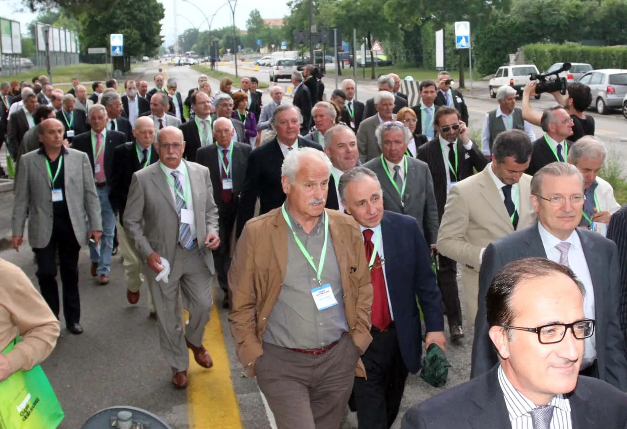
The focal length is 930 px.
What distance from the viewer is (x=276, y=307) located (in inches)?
177

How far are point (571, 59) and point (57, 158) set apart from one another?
47571 mm

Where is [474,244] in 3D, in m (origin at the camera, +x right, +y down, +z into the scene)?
(0.97, 0.18, 5.60)

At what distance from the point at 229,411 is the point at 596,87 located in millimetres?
31330

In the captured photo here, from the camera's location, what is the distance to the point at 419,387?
265 inches

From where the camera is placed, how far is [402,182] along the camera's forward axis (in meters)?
6.94

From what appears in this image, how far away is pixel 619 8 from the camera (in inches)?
2490

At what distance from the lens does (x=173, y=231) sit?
276 inches

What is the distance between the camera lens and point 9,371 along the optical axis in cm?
386

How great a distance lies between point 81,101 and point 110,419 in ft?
45.4

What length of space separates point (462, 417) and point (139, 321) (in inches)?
270

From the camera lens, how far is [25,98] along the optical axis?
14743 mm

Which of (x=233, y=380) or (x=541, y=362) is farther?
(x=233, y=380)

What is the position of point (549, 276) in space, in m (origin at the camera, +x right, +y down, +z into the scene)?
(0.59, 0.15, 2.32)

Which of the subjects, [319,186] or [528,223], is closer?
[319,186]

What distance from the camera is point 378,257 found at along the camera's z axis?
4.88 metres

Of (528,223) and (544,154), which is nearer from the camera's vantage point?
(528,223)

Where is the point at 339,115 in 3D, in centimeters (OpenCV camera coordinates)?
(38, -142, 1337)

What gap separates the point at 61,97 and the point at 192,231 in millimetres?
7997

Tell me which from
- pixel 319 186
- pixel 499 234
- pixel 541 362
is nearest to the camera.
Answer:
pixel 541 362

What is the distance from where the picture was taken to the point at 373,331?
4898 mm

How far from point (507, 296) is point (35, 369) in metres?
2.55

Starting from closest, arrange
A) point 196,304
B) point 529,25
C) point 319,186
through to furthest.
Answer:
1. point 319,186
2. point 196,304
3. point 529,25
